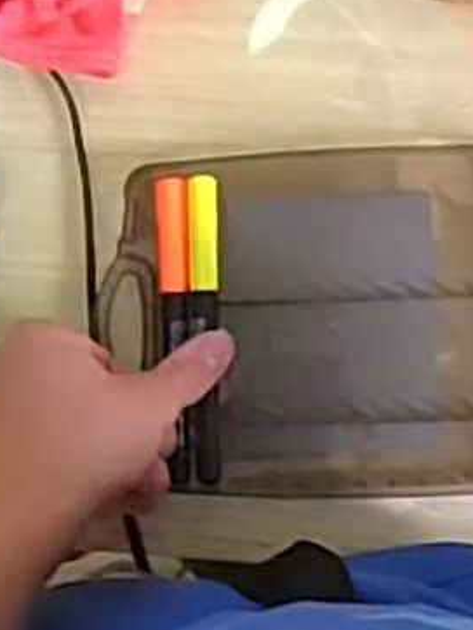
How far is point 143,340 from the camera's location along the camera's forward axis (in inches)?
20.68

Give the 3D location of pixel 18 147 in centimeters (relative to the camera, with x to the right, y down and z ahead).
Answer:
(-10.0, -7.7, 54.6)

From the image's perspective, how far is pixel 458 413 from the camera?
1.736ft

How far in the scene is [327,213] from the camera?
54.1 cm

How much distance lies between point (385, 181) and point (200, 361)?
0.389ft

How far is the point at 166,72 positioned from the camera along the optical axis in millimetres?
548

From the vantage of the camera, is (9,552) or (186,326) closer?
(9,552)

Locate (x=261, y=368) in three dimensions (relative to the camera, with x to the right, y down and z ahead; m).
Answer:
(0.011, 0.024, 0.538)

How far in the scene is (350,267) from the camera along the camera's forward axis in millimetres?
540

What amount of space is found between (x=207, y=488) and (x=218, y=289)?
0.088 m

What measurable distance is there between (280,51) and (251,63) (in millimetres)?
15

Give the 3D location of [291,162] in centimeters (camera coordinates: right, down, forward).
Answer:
(2.4, -6.8, 53.9)

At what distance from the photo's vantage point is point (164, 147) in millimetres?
542

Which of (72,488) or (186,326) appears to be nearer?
(72,488)

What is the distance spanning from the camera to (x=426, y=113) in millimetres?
543

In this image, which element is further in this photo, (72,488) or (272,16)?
(272,16)

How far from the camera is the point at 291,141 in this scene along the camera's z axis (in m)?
0.539

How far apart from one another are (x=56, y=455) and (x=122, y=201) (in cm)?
14.4

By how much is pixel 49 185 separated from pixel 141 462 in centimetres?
15.0

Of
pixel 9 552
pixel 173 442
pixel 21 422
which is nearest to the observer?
pixel 9 552

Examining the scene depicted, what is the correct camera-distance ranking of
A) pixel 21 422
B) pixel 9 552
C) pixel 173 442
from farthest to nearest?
pixel 173 442, pixel 21 422, pixel 9 552

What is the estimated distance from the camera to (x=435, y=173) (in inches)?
21.20

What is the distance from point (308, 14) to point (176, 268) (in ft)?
0.427
